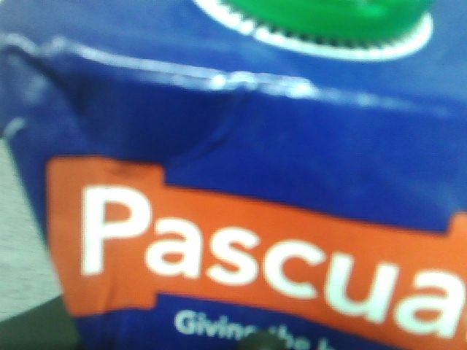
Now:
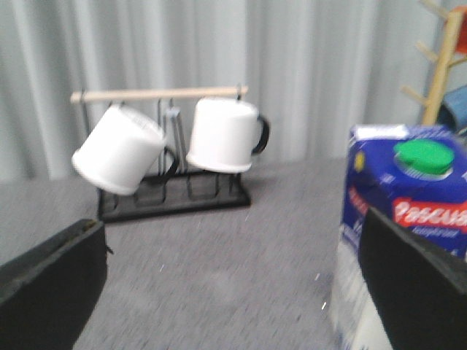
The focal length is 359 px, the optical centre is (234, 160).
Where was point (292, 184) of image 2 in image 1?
hidden
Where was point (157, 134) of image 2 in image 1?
out of view
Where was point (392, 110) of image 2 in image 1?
hidden
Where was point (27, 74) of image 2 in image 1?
out of view
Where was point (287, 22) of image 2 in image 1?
out of view
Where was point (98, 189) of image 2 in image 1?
out of view
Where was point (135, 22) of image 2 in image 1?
out of view
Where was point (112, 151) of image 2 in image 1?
out of view
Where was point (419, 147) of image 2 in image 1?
out of view
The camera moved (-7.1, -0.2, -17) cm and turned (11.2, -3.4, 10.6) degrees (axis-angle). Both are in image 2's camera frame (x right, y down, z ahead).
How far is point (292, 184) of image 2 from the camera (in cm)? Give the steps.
Match in image 1: hidden, so can't triangulate
Estimated depth ≈ 65.7 cm
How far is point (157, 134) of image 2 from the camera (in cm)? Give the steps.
Match in image 1: out of view, so can't triangulate
Estimated depth ≈ 47.7 cm
